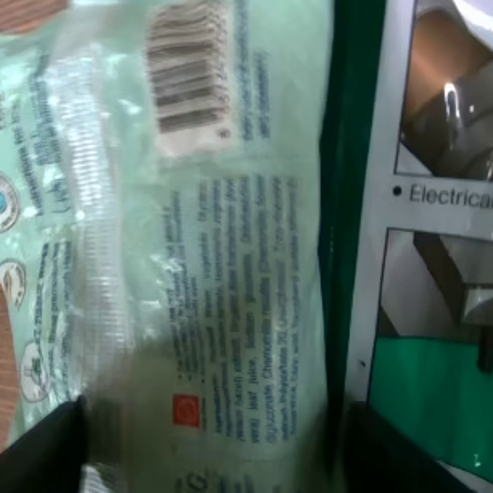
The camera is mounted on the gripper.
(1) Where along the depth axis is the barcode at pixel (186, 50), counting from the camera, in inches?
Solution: 3.3
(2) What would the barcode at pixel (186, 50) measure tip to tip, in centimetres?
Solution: 2.5
